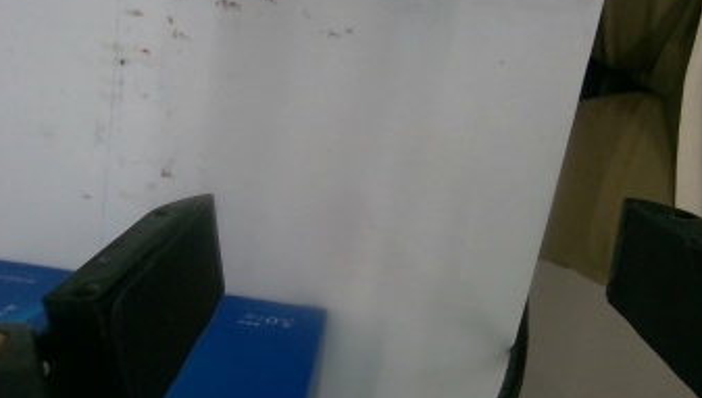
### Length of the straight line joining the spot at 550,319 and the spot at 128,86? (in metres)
0.949

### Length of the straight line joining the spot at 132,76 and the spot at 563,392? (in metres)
1.077

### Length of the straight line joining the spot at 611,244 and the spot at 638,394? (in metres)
0.824

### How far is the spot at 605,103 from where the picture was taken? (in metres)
0.414

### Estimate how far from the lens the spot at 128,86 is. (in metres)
0.296

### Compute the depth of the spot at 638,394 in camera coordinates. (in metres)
0.985

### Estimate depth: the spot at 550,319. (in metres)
0.969

